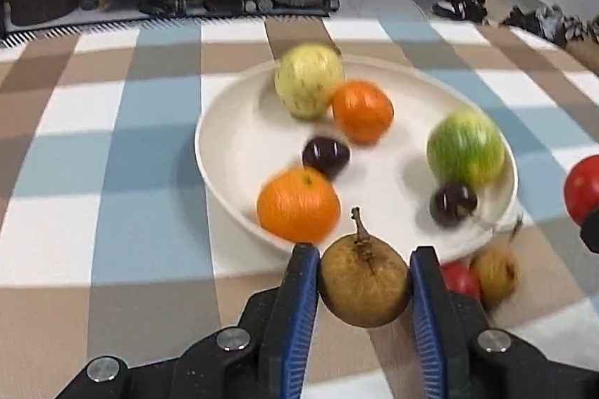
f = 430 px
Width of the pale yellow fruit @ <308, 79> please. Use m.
0.050 metres

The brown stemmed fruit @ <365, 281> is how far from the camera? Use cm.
11.7 centimetres

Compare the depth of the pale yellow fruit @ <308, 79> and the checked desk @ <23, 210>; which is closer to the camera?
The checked desk

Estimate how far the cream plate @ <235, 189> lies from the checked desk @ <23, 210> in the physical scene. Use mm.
155 millimetres

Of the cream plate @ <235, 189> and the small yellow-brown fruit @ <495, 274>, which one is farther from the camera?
The cream plate

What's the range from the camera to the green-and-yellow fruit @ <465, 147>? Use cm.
28.1 centimetres

